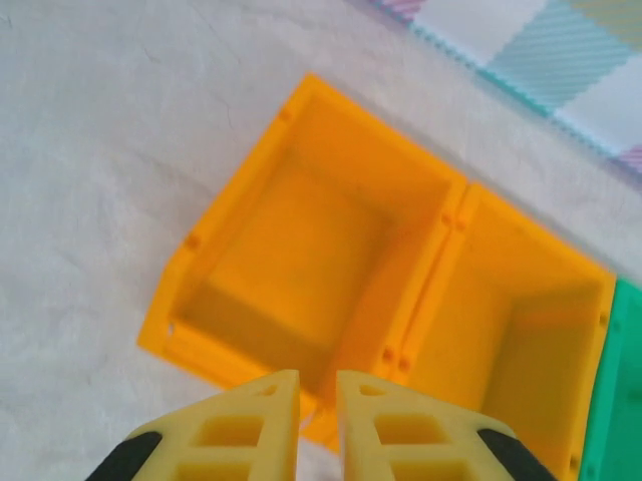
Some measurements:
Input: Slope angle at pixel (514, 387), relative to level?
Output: Approximately 88°
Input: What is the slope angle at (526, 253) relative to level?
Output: Approximately 87°
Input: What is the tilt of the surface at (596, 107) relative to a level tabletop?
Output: Approximately 89°
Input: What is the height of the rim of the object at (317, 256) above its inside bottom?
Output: Approximately 8 cm
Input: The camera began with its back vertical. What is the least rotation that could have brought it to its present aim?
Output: Approximately 68°
